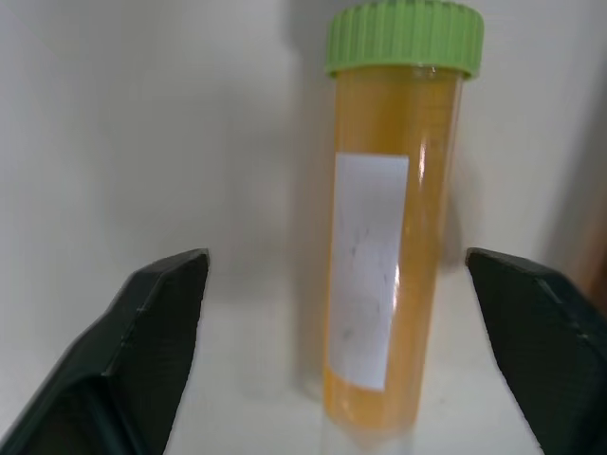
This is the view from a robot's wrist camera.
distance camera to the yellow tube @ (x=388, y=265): 8.9 cm.
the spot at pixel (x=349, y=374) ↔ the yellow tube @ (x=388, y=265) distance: 3.3 cm.
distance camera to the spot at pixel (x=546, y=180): 10.0 cm.
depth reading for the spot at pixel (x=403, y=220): 8.6 cm.
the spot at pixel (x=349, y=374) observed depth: 9.9 cm.
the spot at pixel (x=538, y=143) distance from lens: 9.8 cm.
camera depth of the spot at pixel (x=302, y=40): 9.9 cm.
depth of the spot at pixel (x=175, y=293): 7.6 cm.
